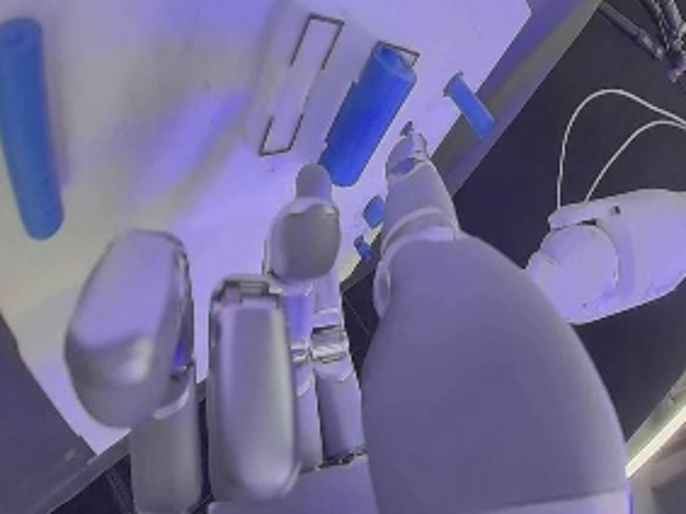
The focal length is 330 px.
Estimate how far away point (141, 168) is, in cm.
10.4
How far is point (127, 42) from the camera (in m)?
0.069
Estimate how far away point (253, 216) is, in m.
0.191
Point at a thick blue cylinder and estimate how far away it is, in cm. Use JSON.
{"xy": [386, 81], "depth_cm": 14.0}
